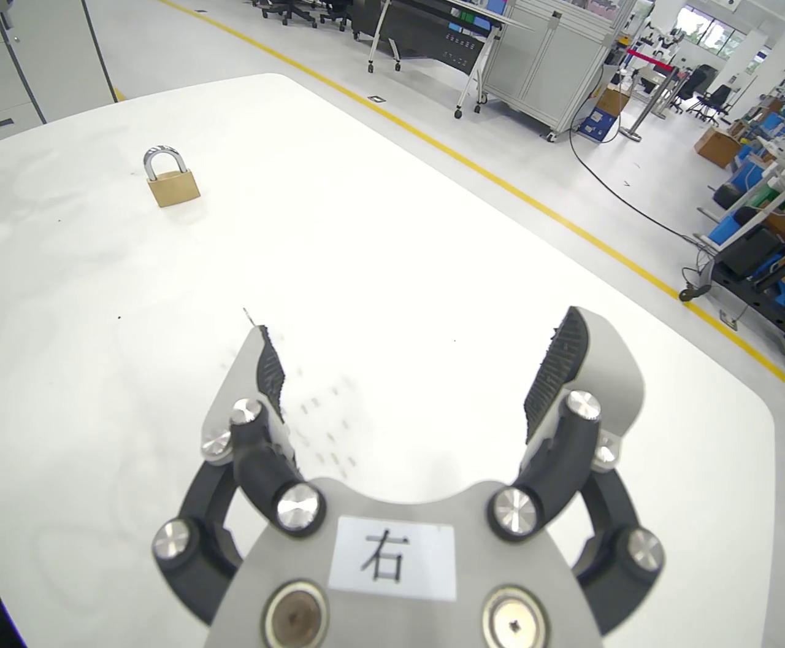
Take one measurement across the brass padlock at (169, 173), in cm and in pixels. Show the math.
Real size ~ 4.3 cm
Edges: (147, 183), (186, 167)
Size in the image = sqrt((186 - 147)**2 + (183 - 167)**2) = 42 px
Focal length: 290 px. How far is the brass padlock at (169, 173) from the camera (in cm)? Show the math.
Depth = focal length * real size / size in the image = 290 * 4.3 / 42 = 29.7 cm
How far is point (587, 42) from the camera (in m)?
2.219
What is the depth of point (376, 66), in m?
2.948
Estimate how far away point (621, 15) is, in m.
1.972
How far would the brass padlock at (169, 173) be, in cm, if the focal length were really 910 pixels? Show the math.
Depth = focal length * real size / size in the image = 910 * 4.3 / 42 = 93.2 cm
